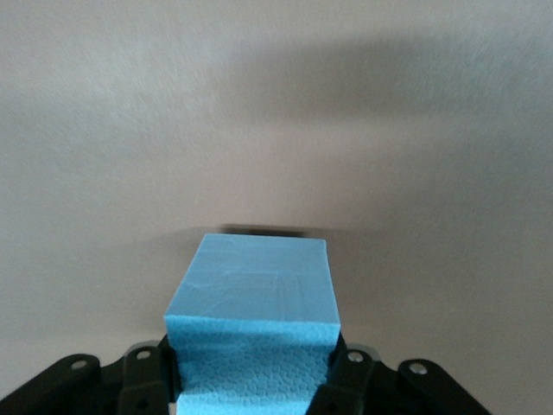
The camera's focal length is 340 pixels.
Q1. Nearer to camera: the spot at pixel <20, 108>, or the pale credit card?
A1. no pale credit card in this image

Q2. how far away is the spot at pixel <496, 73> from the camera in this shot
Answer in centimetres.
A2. 14.8cm

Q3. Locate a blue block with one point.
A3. <256, 316>

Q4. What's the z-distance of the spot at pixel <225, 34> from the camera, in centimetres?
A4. 14.6cm

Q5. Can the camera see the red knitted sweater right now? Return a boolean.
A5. false

